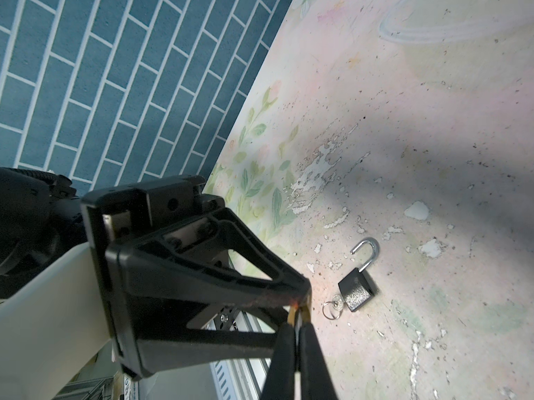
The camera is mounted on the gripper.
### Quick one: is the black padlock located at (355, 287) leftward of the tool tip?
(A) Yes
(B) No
(B)

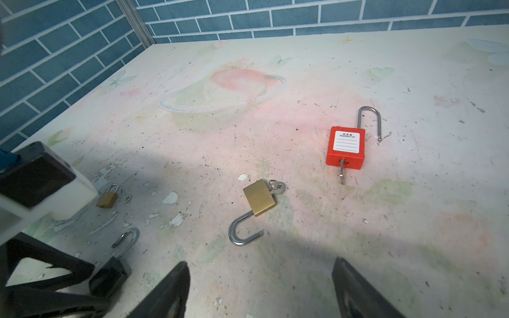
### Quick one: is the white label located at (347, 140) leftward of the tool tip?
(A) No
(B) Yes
(A)

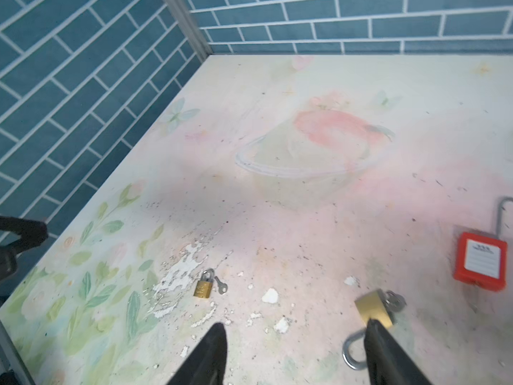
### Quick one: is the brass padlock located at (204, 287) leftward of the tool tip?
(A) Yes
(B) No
(A)

